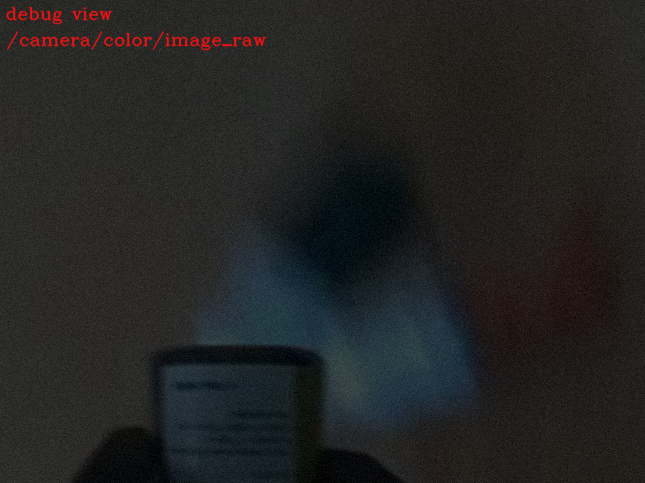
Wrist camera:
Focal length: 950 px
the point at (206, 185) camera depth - 17.0 cm.
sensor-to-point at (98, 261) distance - 16.8 cm.
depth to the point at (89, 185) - 17.1 cm.
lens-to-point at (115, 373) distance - 16.4 cm.
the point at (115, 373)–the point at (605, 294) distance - 8.3 cm.
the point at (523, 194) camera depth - 16.6 cm.
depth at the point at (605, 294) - 16.2 cm.
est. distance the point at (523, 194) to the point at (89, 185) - 7.6 cm.
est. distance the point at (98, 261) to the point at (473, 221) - 6.6 cm.
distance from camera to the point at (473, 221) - 16.6 cm.
